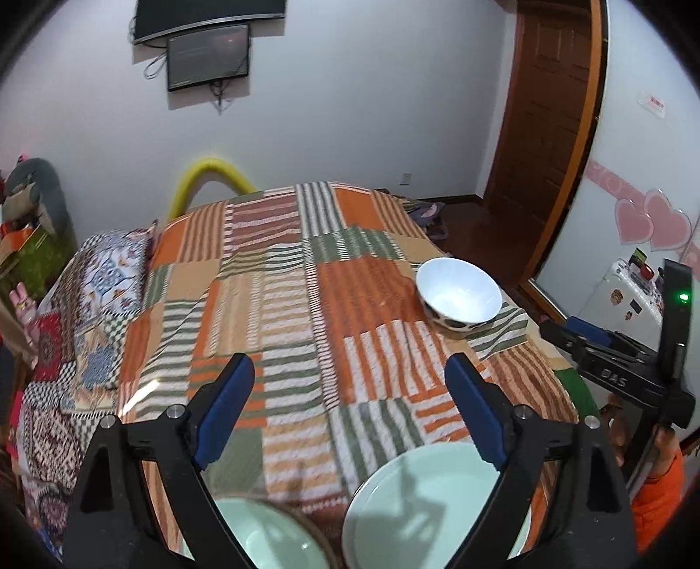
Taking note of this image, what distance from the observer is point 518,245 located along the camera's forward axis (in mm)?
1829

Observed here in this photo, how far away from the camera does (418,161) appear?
5.655 ft

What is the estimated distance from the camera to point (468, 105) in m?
1.54

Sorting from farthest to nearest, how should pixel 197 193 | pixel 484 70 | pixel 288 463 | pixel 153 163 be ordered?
pixel 484 70, pixel 197 193, pixel 153 163, pixel 288 463

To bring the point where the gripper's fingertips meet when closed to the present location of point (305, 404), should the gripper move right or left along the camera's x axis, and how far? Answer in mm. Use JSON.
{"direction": "left", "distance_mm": 56}

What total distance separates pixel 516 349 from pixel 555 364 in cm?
10.1

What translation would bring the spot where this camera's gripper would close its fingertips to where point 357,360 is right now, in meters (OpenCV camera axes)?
(0.008, 0.065, 0.209)

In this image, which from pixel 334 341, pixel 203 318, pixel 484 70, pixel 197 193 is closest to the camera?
pixel 334 341

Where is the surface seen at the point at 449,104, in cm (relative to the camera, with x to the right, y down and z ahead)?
(68.7, -125.1, 149.1)

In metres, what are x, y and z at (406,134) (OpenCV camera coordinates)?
(0.357, -0.970, 1.538)

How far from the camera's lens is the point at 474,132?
1.73 m

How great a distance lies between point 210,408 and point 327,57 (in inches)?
60.68

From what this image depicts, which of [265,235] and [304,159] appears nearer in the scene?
[265,235]

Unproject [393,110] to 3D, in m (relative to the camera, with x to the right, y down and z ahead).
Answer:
(0.255, -1.059, 1.391)

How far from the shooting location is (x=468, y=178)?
205.0 centimetres

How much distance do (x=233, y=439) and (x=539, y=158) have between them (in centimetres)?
221.1

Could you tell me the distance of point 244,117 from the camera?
42.61 inches

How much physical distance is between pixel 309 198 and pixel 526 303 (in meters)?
1.24

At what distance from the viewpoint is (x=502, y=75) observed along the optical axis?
1.40 meters

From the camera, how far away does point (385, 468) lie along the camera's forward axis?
0.708ft

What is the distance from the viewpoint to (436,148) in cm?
171.6

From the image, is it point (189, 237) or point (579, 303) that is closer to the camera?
point (189, 237)

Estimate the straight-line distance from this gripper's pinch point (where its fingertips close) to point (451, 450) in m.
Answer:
0.20

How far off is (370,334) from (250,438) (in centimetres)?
21.2

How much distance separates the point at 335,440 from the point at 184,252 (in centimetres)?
56.8

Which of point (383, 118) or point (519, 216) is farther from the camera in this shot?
point (519, 216)

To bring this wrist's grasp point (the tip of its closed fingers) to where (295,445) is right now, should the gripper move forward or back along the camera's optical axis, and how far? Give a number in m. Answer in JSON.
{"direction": "forward", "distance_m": 0.127}
